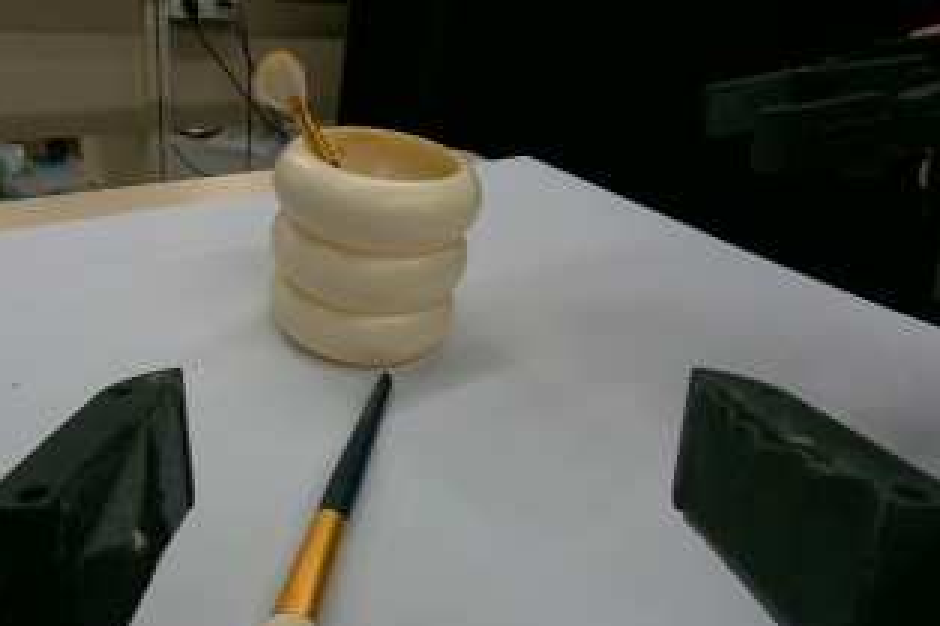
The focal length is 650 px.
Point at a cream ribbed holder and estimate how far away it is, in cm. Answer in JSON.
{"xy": [375, 217], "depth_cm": 28.6}
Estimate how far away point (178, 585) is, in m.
0.22
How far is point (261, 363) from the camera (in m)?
0.33
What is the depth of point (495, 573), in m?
0.24
